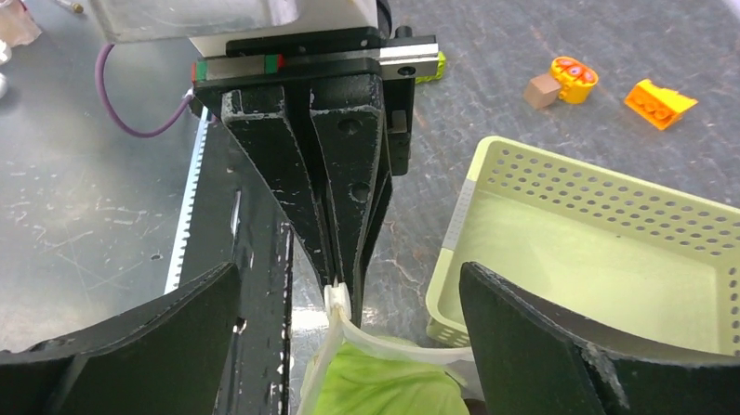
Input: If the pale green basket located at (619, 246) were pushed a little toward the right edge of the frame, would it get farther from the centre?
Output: Yes
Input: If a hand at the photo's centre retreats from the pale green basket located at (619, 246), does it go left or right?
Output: Left
